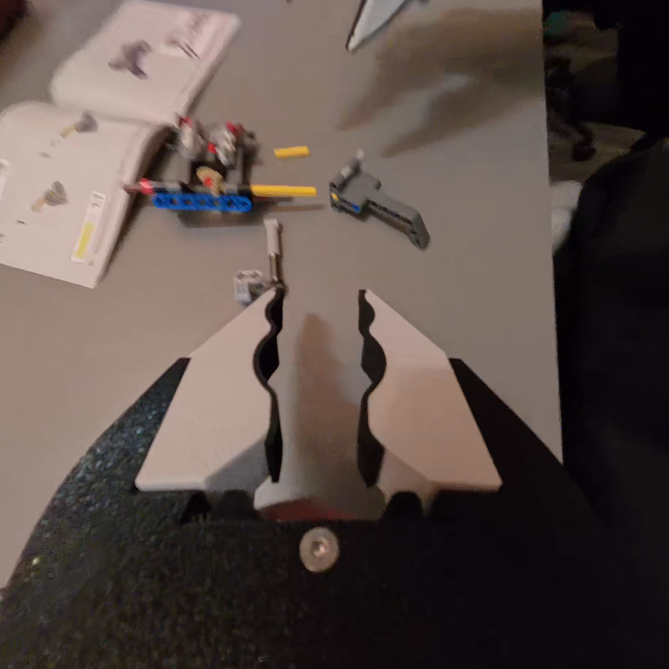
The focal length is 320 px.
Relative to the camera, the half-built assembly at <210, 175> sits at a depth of 0.198 meters.
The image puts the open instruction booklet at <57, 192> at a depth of 0.194 meters.
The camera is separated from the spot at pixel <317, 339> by 0.183 meters.
